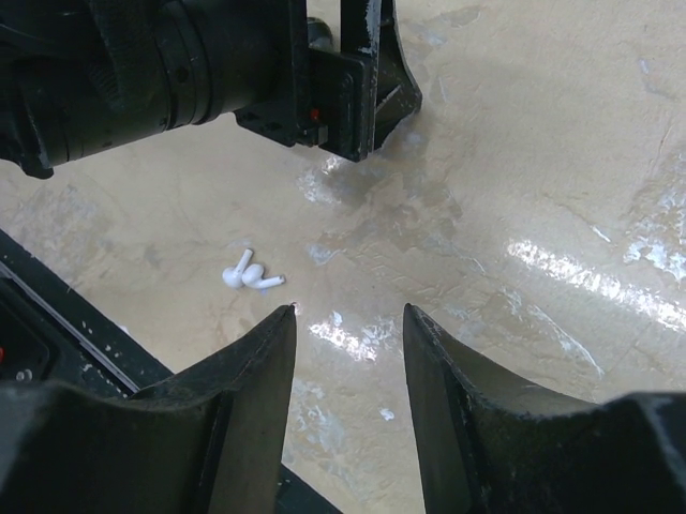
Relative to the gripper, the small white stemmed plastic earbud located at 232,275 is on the left.
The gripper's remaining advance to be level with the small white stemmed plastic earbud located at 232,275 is eleven centimetres.
